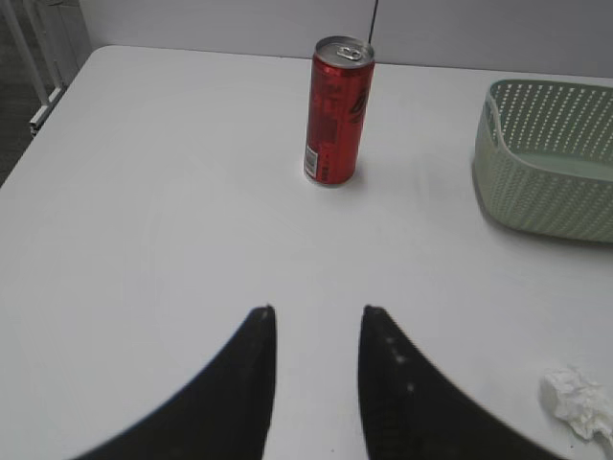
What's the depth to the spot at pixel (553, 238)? 488 millimeters
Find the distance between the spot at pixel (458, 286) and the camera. 440 millimeters
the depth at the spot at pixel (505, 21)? 673 millimeters
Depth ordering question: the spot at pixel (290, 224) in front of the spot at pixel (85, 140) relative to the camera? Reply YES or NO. YES
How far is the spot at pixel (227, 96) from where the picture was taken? 639 millimeters
